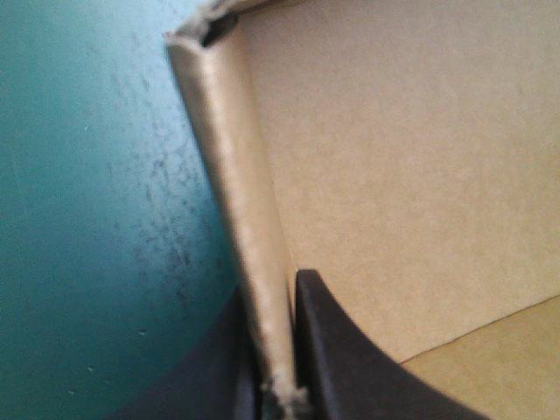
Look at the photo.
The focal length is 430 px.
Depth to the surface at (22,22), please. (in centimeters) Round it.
About 26 centimeters.

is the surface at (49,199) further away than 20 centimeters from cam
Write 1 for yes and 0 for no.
1

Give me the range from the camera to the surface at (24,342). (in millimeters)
225 millimeters, roughly.

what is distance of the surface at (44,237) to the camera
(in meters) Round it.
Looks like 0.24 meters.

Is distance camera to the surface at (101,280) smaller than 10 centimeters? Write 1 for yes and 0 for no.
0

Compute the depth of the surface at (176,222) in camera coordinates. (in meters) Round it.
Around 0.25 meters.

